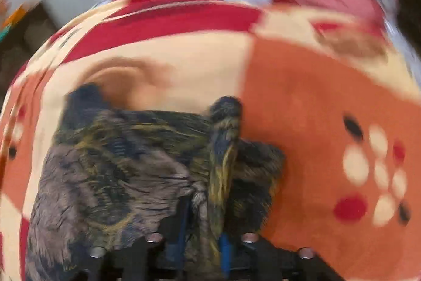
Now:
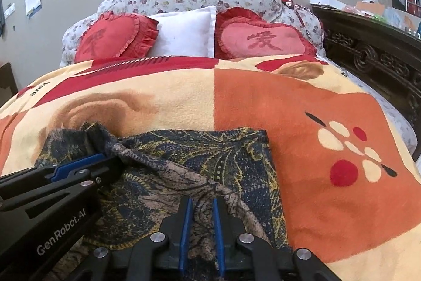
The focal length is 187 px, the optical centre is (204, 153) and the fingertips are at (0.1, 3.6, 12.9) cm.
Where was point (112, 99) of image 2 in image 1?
[131, 67]
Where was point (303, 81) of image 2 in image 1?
[356, 67]
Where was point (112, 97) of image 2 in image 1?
[132, 65]
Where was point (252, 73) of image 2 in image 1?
[296, 49]
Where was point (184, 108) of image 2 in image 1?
[203, 91]
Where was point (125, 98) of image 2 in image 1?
[144, 68]
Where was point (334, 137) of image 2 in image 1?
[362, 162]
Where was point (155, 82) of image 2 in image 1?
[179, 49]
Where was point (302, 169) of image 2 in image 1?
[310, 193]
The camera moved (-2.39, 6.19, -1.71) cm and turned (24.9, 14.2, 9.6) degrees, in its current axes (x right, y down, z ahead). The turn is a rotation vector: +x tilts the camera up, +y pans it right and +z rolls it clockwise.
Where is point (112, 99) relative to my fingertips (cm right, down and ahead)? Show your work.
Match in image 1: (131, 67)
Lens distortion: large, but it mostly cancels out here
With the camera's turn undone = (131, 67) rotated by (-24.9, -14.2, -9.6) degrees = (72, 166)
Shift in y = 166 - 99 = 67 px
Pixels from centre = 166 - 153 = 13 px
Depth = (focal length * move down - pixels from centre * move ahead) / shift = (187 * 6.19 - 13 * (-1.71)) / 67 = (1157.53 - (-22.23)) / 67 = 1179.76 / 67 = 17.6 cm
Right of the camera ~ -9.9 cm
Down from the camera ~ -5.8 cm
From the fingertips = (right, down, depth) - fingertips = (-9.9, -5.8, 17.6) - (0.1, 3.6, 12.9) = (-10.0, -9.4, 4.7) cm
Would the fingertips close on that exact spot? no
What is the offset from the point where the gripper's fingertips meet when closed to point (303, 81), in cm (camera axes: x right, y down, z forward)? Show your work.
Match in image 1: (356, 67)
Lens distortion: too large to triangulate
Depth by eye ~ 24.2 cm
Right of the camera ~ 15.0 cm
Down from the camera ~ -11.1 cm
From the fingertips = (right, down, depth) - fingertips = (15.0, -11.1, 24.2) - (0.1, 3.6, 12.9) = (14.9, -14.7, 11.3) cm
Would the fingertips close on that exact spot? no
